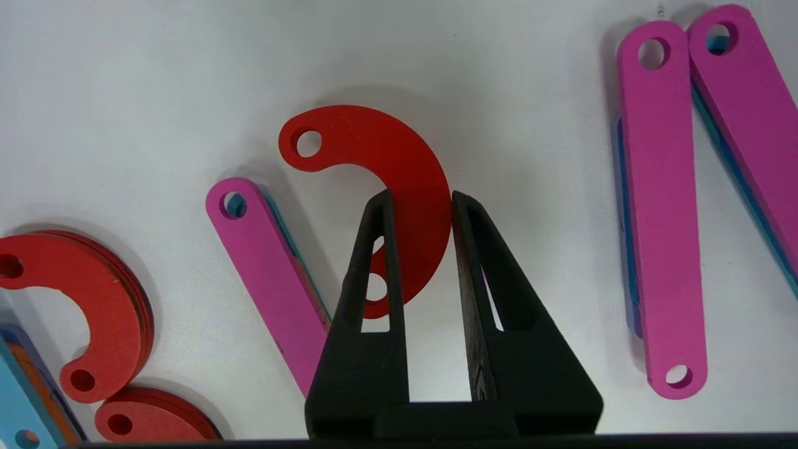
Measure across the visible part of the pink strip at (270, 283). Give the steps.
Real size ≈ 2.1 cm
Endpoints: (250, 294), (304, 266)
Size in pixels = √((304 - 250)² + (294 - 266)²) = 61 px
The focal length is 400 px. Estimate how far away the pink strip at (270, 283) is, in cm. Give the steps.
Distance from the camera = focal length × real size / size in pixels = 400 × 2.1 / 61 = 13.8 cm
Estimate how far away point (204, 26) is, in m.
0.135
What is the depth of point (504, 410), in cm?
6.0
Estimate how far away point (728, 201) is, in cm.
14.2
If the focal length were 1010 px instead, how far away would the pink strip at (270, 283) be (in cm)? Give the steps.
Distance from the camera = focal length × real size / size in pixels = 1010 × 2.1 / 61 = 34.8 cm
